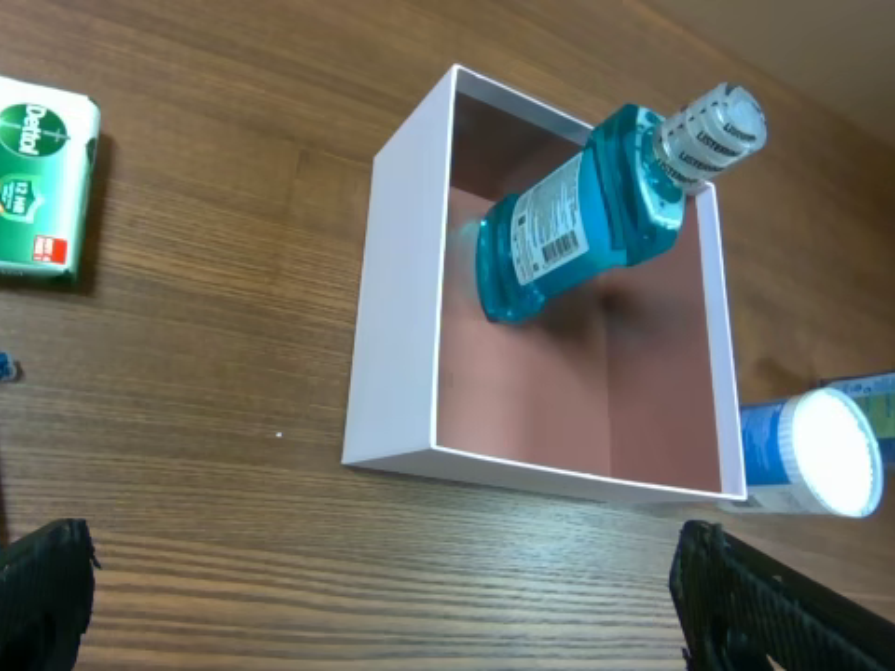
* **fingertip plane to the green box seen at <4, 220> (inches):** 6.8
* **planar fingertip move to the green box seen at <4, 220> (inches; use signs: + is right and down):** -6.2, -0.2
* **the teal mouthwash bottle seen at <593, 222> side relative to gripper (left/right):** right
* **the teal mouthwash bottle seen at <593, 222> observed depth (inches):** 11.6
